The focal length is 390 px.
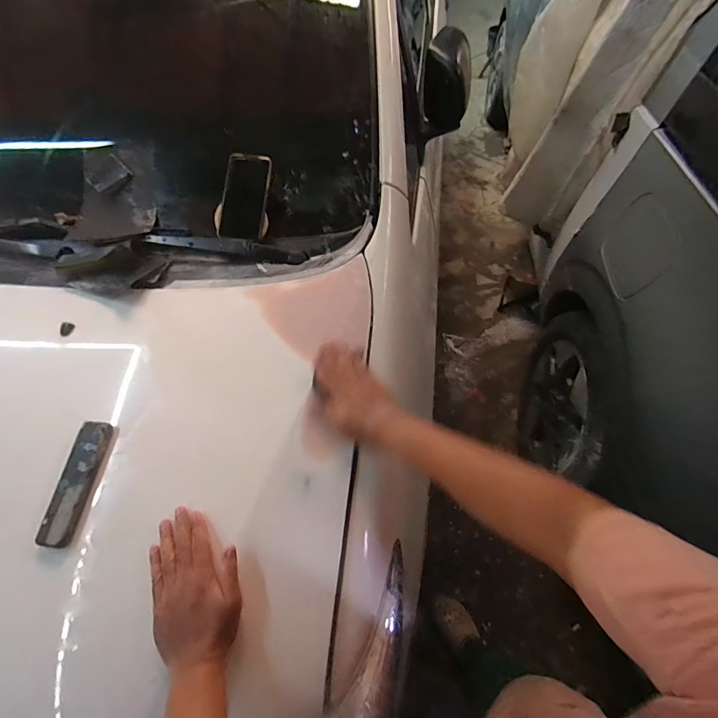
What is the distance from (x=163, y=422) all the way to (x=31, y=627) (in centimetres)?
34.7

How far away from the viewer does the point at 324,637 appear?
1.651ft

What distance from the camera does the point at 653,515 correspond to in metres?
1.037

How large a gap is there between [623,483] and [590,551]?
0.947 meters

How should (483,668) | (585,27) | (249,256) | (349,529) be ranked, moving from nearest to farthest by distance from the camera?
(349,529) < (249,256) < (483,668) < (585,27)

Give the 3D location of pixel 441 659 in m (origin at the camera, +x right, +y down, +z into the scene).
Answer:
(0.259, 0.940, 1.230)

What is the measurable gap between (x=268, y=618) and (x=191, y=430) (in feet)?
0.898

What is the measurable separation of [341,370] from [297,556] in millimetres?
263

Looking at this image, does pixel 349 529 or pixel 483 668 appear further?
pixel 483 668

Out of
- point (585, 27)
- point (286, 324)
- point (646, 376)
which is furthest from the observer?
point (585, 27)

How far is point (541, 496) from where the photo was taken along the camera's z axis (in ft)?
1.351

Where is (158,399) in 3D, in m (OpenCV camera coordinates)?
(-0.306, 0.062, 0.601)

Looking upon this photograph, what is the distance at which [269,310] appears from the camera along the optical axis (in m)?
0.655

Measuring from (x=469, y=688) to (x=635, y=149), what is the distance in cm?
162.9

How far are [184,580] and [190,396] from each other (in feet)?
0.829

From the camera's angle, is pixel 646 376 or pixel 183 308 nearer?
pixel 183 308

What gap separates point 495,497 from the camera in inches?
17.36

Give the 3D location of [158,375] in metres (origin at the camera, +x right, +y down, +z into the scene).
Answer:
(-0.313, 0.026, 0.617)

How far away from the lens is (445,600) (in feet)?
4.256

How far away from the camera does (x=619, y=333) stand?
107.6cm

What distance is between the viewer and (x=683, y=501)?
0.976 metres

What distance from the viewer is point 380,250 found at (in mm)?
727

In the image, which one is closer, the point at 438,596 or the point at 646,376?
the point at 646,376
